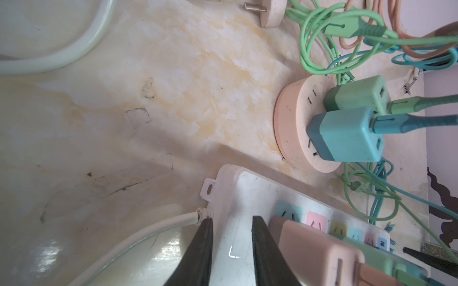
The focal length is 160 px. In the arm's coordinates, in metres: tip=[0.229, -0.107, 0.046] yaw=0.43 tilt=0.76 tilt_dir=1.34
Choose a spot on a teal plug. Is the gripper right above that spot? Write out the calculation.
Teal plug: at (399, 123)
Going straight down, the gripper lands at: (224, 223)
Gap right in the picture ≈ 0.101 m
Gap up in the picture ≈ 0.058 m
Picture right, in the arm's axes = (cos(yaw), sin(yaw)) = (cos(0.43), sin(0.43)) = (0.909, 0.417)
Picture up, in the arm's axes = (-sin(yaw), cos(yaw)) = (-0.417, 0.909)
Move = gap right × picture right + gap up × picture up = 0.101 × (0.909, 0.417) + 0.058 × (-0.417, 0.909) = (0.068, 0.095) m
Target = tip + move = (0.229, -0.107) + (0.068, 0.095) = (0.297, -0.012) m
Distance to move = √(0.068² + 0.095²) = 0.117 m
Lined up (within 0.02 m)? 0.117 ≥ 0.02, so no
